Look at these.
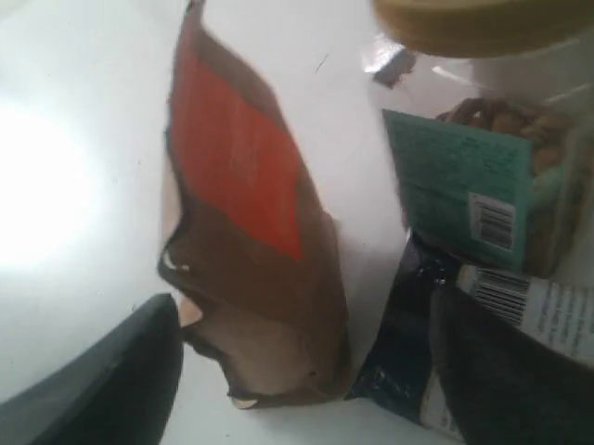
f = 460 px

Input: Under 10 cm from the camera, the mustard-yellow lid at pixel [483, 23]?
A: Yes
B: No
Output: B: No
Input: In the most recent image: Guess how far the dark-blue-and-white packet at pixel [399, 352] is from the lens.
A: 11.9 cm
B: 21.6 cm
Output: B: 21.6 cm
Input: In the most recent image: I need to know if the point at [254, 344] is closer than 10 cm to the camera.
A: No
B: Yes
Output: A: No
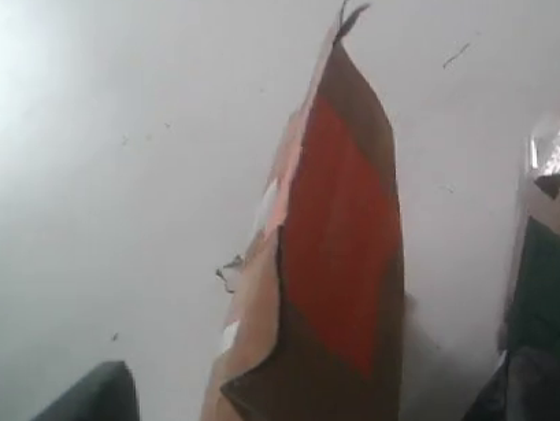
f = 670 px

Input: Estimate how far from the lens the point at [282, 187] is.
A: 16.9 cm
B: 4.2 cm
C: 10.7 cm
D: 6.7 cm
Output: A: 16.9 cm
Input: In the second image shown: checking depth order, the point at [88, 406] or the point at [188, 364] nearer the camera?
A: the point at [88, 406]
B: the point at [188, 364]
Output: A: the point at [88, 406]
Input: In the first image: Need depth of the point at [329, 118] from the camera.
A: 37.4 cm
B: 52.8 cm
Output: A: 37.4 cm
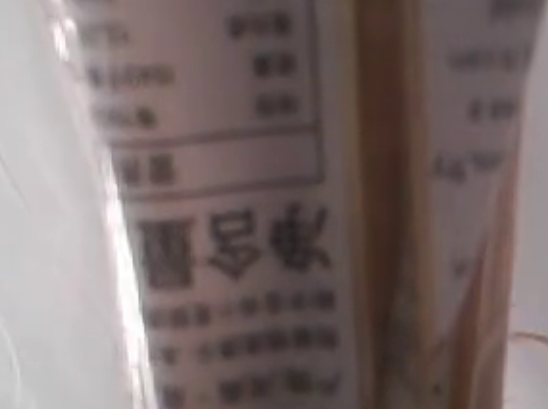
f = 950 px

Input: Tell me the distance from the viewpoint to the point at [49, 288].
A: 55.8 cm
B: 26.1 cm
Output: A: 55.8 cm
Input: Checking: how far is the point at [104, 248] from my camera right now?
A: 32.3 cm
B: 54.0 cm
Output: B: 54.0 cm
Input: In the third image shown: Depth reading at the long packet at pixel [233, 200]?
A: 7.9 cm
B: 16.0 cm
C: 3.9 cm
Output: A: 7.9 cm
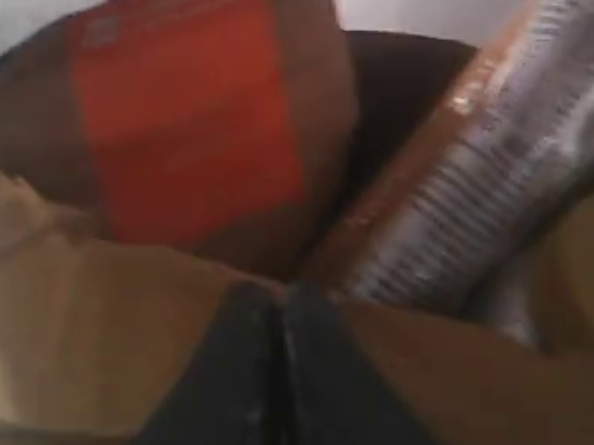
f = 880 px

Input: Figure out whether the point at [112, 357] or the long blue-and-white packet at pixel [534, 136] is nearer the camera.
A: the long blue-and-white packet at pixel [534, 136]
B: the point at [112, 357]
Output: B: the point at [112, 357]
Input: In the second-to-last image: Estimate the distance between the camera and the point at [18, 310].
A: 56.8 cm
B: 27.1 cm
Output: A: 56.8 cm
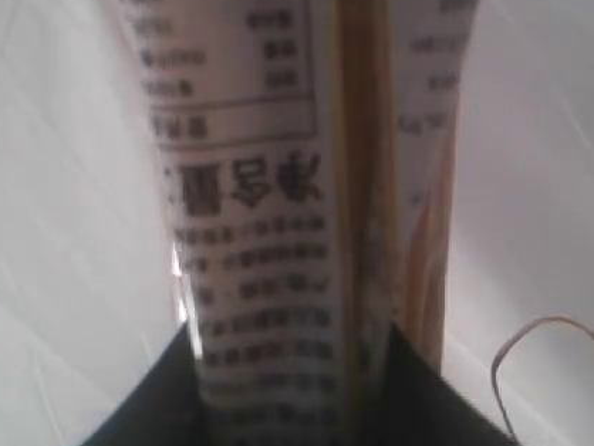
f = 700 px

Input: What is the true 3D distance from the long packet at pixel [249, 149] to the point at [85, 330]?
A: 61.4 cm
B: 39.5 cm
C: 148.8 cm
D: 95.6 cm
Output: A: 61.4 cm
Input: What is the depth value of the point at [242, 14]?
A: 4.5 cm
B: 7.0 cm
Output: B: 7.0 cm
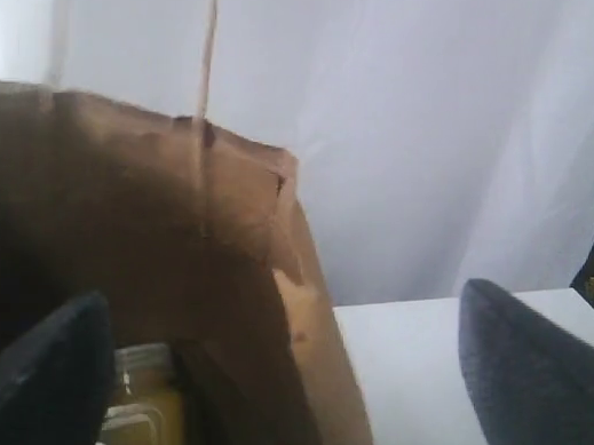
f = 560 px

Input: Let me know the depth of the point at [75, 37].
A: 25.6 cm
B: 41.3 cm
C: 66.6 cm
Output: B: 41.3 cm
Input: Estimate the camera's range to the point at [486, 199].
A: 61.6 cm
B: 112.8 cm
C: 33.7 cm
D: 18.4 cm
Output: A: 61.6 cm
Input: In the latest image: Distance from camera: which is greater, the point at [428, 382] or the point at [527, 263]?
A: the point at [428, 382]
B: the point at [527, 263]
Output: B: the point at [527, 263]
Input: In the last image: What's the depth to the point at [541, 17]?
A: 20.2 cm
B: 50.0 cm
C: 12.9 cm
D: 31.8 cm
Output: B: 50.0 cm
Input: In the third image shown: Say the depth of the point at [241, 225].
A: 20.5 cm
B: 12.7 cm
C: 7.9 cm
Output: C: 7.9 cm
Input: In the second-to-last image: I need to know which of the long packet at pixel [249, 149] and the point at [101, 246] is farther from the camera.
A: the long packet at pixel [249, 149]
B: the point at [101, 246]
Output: B: the point at [101, 246]
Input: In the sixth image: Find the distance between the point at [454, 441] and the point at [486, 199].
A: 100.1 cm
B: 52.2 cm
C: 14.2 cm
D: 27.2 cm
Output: D: 27.2 cm
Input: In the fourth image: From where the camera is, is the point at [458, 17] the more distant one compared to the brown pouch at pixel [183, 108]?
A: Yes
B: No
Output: A: Yes
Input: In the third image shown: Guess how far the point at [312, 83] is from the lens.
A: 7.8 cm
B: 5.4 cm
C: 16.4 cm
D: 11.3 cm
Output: A: 7.8 cm
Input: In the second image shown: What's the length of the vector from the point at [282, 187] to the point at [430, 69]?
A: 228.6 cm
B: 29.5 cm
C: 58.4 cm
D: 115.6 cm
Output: B: 29.5 cm
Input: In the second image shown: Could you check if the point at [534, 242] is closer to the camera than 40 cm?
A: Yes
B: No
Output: A: Yes
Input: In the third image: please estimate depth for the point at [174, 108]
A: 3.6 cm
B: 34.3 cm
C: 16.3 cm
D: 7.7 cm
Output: D: 7.7 cm
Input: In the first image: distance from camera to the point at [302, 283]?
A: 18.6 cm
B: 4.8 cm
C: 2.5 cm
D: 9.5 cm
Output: A: 18.6 cm
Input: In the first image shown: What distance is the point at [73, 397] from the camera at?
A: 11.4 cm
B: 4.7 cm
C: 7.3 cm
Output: C: 7.3 cm
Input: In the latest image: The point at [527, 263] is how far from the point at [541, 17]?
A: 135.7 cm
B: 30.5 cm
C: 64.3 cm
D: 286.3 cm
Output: B: 30.5 cm
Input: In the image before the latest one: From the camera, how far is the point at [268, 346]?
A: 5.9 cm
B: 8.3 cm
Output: B: 8.3 cm
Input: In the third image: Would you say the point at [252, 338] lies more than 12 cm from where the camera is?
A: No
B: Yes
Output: A: No
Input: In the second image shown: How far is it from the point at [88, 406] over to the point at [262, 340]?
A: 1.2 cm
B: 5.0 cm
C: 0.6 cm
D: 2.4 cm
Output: B: 5.0 cm
